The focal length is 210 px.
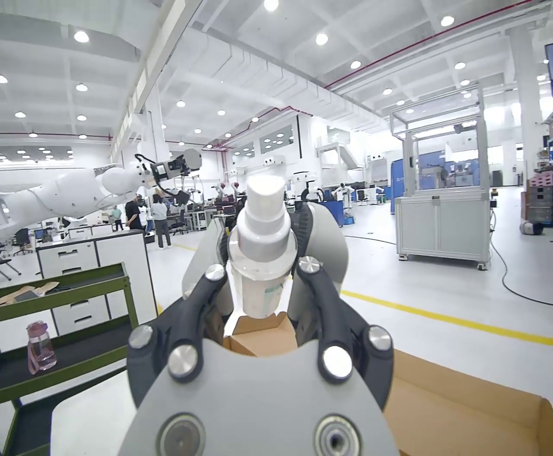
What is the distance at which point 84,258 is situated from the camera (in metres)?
1.475

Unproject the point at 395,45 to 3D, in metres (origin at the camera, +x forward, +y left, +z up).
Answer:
(3.748, -2.503, 3.447)

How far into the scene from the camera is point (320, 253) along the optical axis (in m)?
0.103

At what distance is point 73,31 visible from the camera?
106.64 inches

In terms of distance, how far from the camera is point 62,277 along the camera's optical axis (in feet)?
3.225

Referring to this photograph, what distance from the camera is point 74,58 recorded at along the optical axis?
335.3cm

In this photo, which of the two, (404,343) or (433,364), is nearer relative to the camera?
(433,364)

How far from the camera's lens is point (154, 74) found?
334.6 centimetres

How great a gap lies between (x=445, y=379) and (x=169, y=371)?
1.989 feet

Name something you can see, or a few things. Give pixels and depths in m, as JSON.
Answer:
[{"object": "hall", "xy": [432, 294], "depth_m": 1.720}]

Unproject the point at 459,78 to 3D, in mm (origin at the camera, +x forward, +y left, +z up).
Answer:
(4551, -4666, 3481)

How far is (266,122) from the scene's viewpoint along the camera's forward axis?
601.2cm

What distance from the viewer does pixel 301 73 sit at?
4.507 metres

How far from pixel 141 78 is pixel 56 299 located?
4.527 meters

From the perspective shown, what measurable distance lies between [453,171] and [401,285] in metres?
1.391

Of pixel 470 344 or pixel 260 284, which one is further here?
pixel 470 344

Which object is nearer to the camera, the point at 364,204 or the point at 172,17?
the point at 172,17

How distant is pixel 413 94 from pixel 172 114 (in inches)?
261.03
